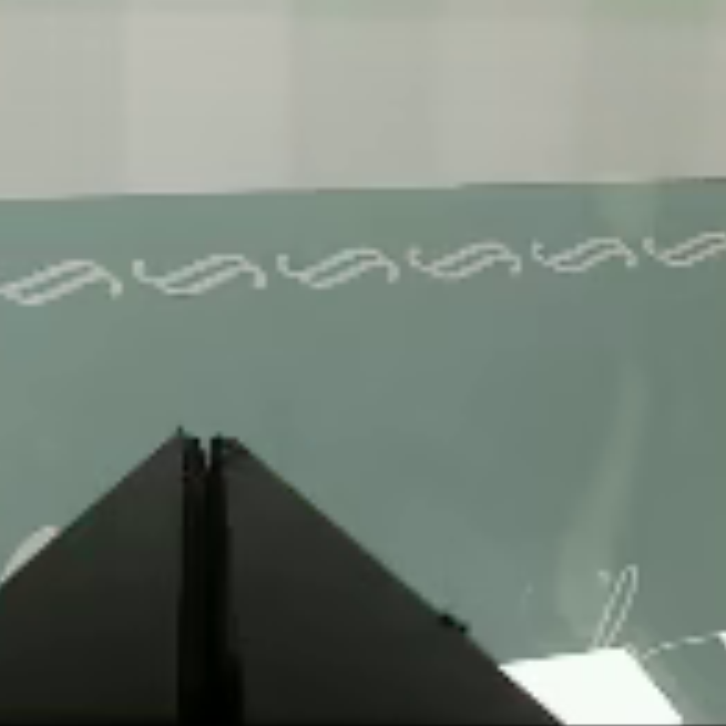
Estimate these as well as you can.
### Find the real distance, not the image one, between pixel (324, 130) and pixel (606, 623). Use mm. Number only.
164

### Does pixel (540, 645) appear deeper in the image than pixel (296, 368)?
Yes.

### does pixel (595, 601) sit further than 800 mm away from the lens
No.

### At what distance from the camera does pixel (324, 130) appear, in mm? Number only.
308

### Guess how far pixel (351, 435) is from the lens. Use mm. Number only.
330

